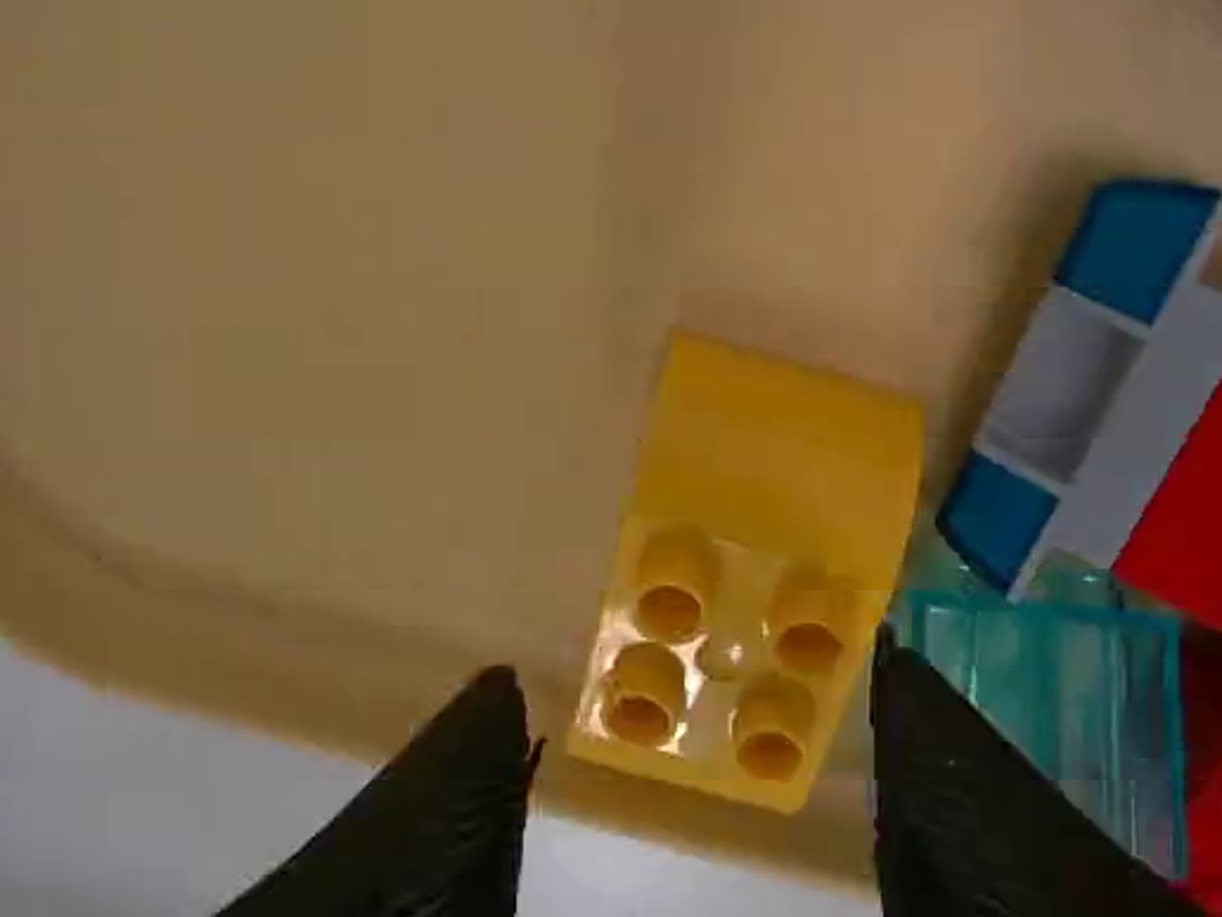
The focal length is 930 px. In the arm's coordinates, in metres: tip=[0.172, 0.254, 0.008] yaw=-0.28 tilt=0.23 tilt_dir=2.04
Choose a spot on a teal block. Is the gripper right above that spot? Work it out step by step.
Teal block: at (1055, 707)
Going straight down, the gripper lands at: (719, 626)
Gap right in the image ≈ 0.041 m
Gap up in the image ≈ -0.013 m
Image right, in the arm's axes = (cos(yaw), sin(yaw)) = (cos(-0.28), sin(-0.28)) = (0.961, -0.276)
Image up, in the arm's axes = (-sin(yaw), cos(yaw)) = (0.276, 0.961)
Move = gap right × image right + gap up × image up = 0.041 × (0.961, -0.276) + (-0.013) × (0.276, 0.961) = (0.036, -0.024) m
Goal = tip + move = (0.172, 0.254) + (0.036, -0.024) = (0.208, 0.230) m
Length of the move = √(0.036² + (-0.024)²) = 0.043 m
Lined up (within 0.02 m)? 0.043 ≥ 0.02, so no
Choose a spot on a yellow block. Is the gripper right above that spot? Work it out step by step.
Yellow block: at (754, 567)
Going straight down, the gripper lands at: (719, 626)
Gap right in the image ≈ 0.004 m
Gap up in the image ≈ 0.007 m
Image right, in the arm's axes = (cos(yaw), sin(yaw)) = (cos(-0.28), sin(-0.28)) = (0.961, -0.276)
Image up, in the arm's axes = (-sin(yaw), cos(yaw)) = (0.276, 0.961)
Move = gap right × image right + gap up × image up = 0.004 × (0.961, -0.276) + 0.007 × (0.276, 0.961) = (0.006, 0.006) m
Goal = tip + move = (0.172, 0.254) + (0.006, 0.006) = (0.178, 0.260) m
Length of the move = √(0.006² + 0.006²) = 0.008 m
Lined up (within 0.02 m)? 0.008 < 0.02, so yes
